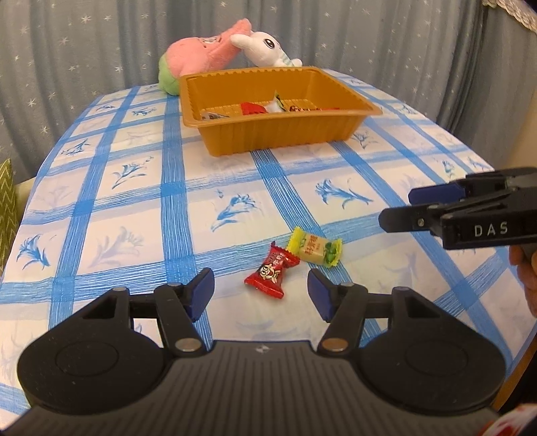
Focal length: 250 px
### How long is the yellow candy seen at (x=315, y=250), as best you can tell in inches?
1.8 in

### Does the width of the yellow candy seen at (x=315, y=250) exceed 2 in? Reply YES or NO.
NO

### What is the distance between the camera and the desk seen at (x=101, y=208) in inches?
9.4 in

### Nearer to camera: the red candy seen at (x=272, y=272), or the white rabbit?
the red candy

